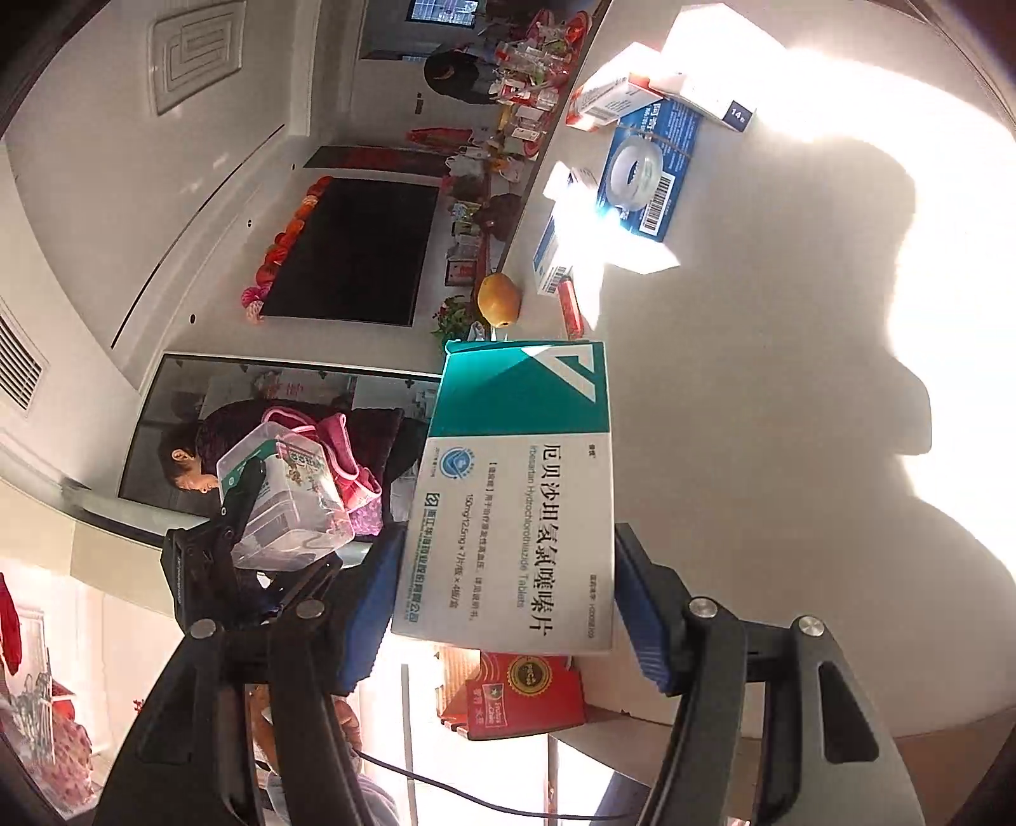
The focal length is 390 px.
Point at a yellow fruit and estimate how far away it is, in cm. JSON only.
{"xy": [499, 299], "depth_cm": 50.5}
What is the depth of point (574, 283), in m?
0.350
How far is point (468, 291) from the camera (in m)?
2.713
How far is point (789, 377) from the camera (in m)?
0.128
